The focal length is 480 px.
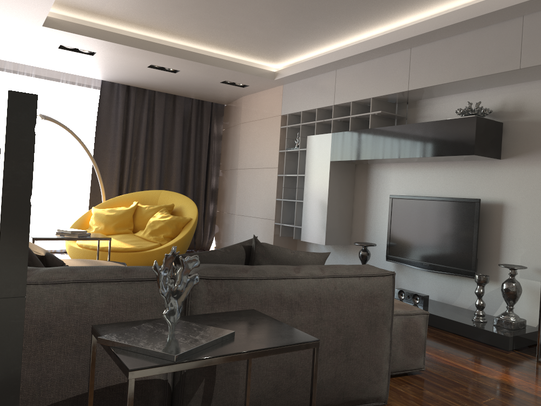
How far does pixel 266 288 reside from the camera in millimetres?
2096

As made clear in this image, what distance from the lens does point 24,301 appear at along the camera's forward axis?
1449mm

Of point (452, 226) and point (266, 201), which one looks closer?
point (452, 226)

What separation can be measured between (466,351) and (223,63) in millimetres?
4162

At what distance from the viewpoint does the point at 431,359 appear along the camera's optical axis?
308cm

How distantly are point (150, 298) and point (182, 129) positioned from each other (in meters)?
6.20

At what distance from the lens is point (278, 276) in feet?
7.00

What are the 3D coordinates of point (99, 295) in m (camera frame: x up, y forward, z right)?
(-0.34, 1.86, -0.63)

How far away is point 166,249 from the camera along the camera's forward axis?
5.29 m

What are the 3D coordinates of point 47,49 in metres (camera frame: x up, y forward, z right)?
(1.72, 5.63, -2.49)

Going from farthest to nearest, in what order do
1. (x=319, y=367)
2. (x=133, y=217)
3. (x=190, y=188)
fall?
(x=190, y=188)
(x=133, y=217)
(x=319, y=367)

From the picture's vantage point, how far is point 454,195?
4.32 m

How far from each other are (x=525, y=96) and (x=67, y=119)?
6133mm

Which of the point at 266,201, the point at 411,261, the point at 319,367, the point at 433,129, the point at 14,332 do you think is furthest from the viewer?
the point at 266,201

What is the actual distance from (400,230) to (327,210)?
0.96 m

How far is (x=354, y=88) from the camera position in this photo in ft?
16.6

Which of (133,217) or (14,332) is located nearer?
(14,332)

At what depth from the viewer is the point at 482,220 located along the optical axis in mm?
4054

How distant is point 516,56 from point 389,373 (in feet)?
8.49

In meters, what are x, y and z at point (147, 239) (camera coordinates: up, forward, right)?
(-0.41, 5.52, -1.37)

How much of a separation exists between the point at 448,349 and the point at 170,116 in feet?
19.3

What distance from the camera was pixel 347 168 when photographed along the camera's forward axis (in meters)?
5.51

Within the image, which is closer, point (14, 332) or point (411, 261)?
point (14, 332)
